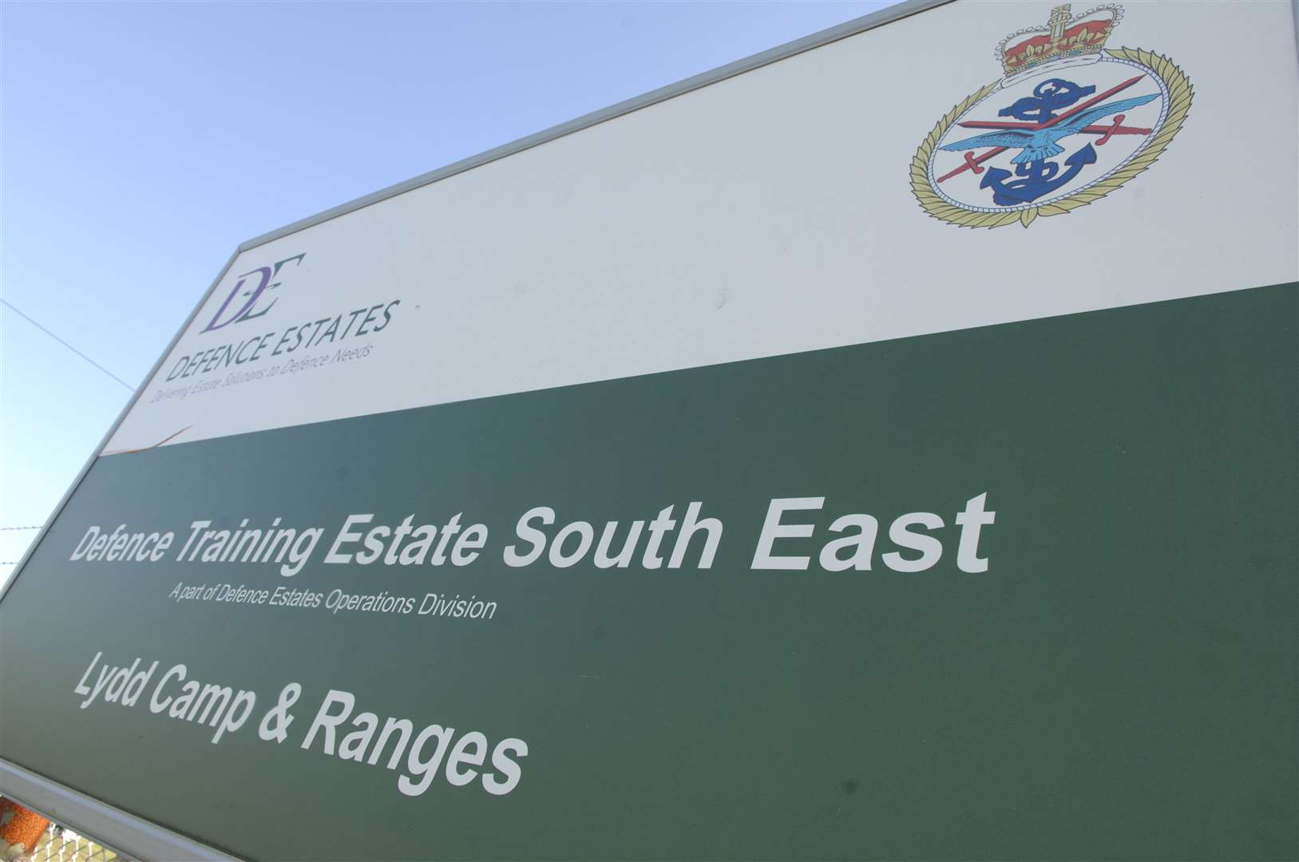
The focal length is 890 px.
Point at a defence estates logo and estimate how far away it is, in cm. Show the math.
Position in the image: (273, 342)
Opposite edges: (172, 365), (400, 300)
Size in pixels = sqrt((400 - 172)**2 + (365 - 300)**2) = 237 px
Physical size ~ 40.0 cm
Distance from the camera = focal length * physical size / size in pixels = 890 * 40.0 / 237 = 150.2 cm
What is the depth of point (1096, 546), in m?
0.61
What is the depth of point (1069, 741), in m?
0.56
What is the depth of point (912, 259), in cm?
80.0
